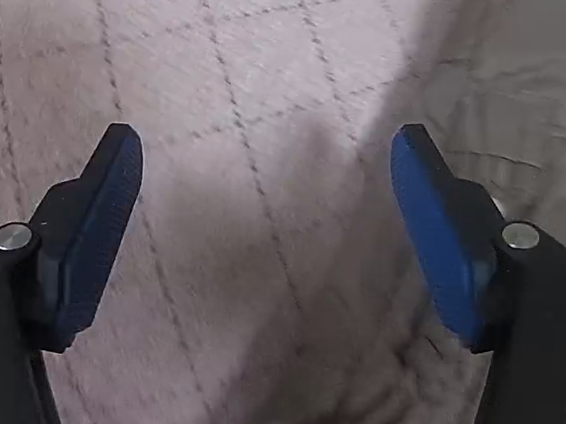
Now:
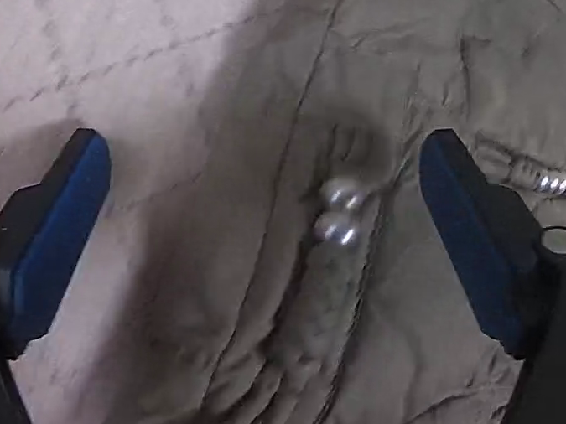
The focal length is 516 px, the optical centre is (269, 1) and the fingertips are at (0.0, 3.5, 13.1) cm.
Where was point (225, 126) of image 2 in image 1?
[380, 161]
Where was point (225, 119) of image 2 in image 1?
[381, 157]
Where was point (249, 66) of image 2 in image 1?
[402, 115]
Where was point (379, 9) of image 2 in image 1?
[512, 54]
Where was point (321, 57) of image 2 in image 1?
[462, 99]
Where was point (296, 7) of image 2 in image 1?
[439, 62]
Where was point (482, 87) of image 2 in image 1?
out of view
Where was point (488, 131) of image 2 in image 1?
out of view
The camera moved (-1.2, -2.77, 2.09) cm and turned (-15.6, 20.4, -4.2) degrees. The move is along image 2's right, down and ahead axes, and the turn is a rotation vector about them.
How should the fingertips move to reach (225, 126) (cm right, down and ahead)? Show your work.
Match in image 1: (380, 161)
Lens distortion: small
With the camera's turn undone = (380, 161) rotated by (15.6, -20.4, 4.2) degrees = (186, 14)
Shift in y = 14 - 126 = -112 px
Pixels from centre = 14 - 1 = 13 px
Depth = (focal length * move down - pixels from centre * move ahead) / shift = (516 * (-2.77) - 13 * 2.09) / (-112) = (-1429.32 - 27.17) / (-112) = -1456.49 / (-112) = 13.0 cm
Right of the camera = (x - centre x) * depth / focal length = (225 - 269) * 13.0 / 516 = -1.1 cm
Down from the camera = (y - centre y) * depth / focal length = (126 - 1) * 13.0 / 516 = 3.1 cm
Offset = (right, down, depth) - fingertips = (-1.1, 3.1, 13.0) - (0.0, 3.5, 13.1) = (-1.1, -0.4, -0.1) cm
Between the fingers? yes
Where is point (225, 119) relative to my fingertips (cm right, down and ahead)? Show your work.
Match in image 1: (381, 157)
Lens distortion: small
With the camera's turn undone = (381, 157) rotated by (15.6, -20.4, 4.2) degrees = (187, 11)
Shift in y = 11 - 119 = -108 px
Pixels from centre = 11 - 1 = 10 px
Depth = (focal length * move down - pixels from centre * move ahead) / shift = (516 * (-2.77) - 10 * 2.09) / (-108) = (-1429.32 - 20.9) / (-108) = -1450.22 / (-108) = 13.4 cm
Right of the camera = (x - centre x) * depth / focal length = (225 - 269) * 13.4 / 516 = -1.1 cm
Down from the camera = (y - centre y) * depth / focal length = (119 - 1) * 13.4 / 516 = 3.1 cm
Offset = (right, down, depth) - fingertips = (-1.1, 3.1, 13.4) - (0.0, 3.5, 13.1) = (-1.1, -0.4, 0.3) cm
Between the fingers? yes
